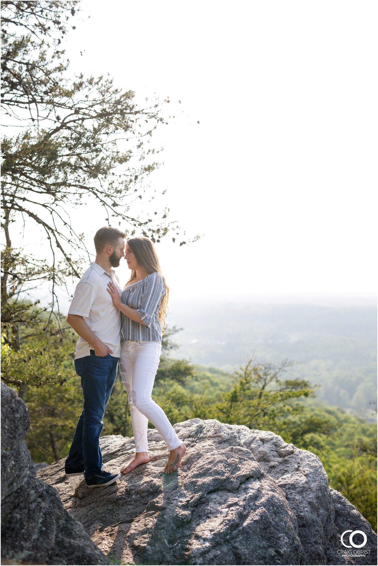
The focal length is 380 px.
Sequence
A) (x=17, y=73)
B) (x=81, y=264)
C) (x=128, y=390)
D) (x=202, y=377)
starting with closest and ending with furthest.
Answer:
1. (x=128, y=390)
2. (x=17, y=73)
3. (x=81, y=264)
4. (x=202, y=377)

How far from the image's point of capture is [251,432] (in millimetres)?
4129

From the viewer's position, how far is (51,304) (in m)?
4.96

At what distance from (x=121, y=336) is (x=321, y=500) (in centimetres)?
217

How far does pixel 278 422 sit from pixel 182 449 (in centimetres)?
932

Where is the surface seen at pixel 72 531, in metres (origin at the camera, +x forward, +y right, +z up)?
(2.35, -0.71, -1.53)

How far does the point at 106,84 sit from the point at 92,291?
136 inches

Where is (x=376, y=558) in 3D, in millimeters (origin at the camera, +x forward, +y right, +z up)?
(3057, 1498, -2201)

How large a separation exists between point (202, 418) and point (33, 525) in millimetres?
6219

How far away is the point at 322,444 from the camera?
65.3 feet

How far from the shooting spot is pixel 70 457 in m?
3.68

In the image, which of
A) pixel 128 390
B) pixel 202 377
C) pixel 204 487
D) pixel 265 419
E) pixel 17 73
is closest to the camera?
pixel 204 487

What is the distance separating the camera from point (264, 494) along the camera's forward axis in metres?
2.83

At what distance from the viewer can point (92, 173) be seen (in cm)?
509

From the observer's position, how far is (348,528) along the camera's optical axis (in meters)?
3.24

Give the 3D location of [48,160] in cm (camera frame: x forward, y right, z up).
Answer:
(469, -172, 150)

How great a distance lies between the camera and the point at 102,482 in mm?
3258

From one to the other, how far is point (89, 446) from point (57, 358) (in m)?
3.97

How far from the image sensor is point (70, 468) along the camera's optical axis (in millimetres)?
3662

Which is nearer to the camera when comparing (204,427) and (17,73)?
(204,427)

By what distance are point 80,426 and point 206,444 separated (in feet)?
3.77

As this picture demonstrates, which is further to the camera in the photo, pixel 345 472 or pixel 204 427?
pixel 345 472
